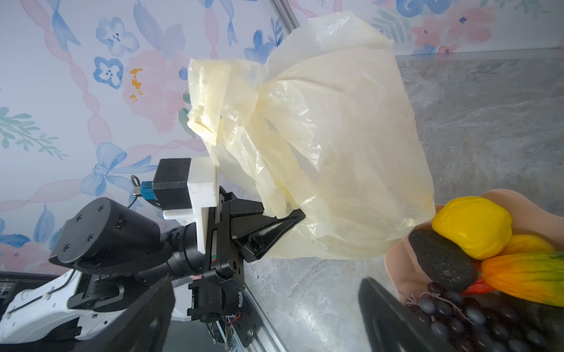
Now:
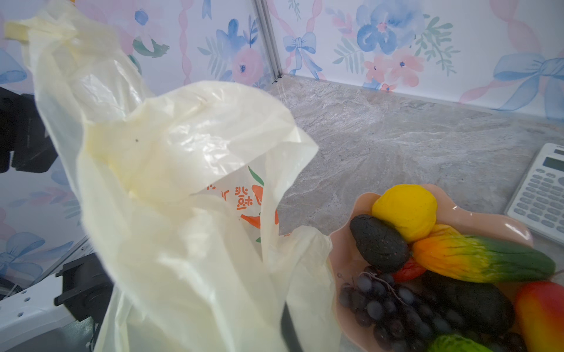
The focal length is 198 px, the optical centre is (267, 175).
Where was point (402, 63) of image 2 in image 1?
[463, 19]
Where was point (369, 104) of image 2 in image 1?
[423, 79]
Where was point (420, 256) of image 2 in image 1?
[489, 279]
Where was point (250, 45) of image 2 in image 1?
[277, 46]
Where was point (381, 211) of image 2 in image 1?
[441, 231]
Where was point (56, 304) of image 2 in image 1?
[188, 314]
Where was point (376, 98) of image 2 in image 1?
[431, 69]
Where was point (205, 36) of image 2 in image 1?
hidden
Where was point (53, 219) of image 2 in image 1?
hidden
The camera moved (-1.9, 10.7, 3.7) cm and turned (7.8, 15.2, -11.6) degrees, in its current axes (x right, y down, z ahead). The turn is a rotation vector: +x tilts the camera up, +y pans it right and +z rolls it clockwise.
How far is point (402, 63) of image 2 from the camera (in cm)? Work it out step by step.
Match in image 1: (463, 19)
Lens distortion: small, but non-square pixels can throw off triangulation
Depth by eye ≈ 50.5 cm
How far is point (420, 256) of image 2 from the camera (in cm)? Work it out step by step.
Match in image 1: (489, 279)
Lens distortion: small, but non-square pixels can throw off triangulation
Depth by eye ≈ 24.4 cm
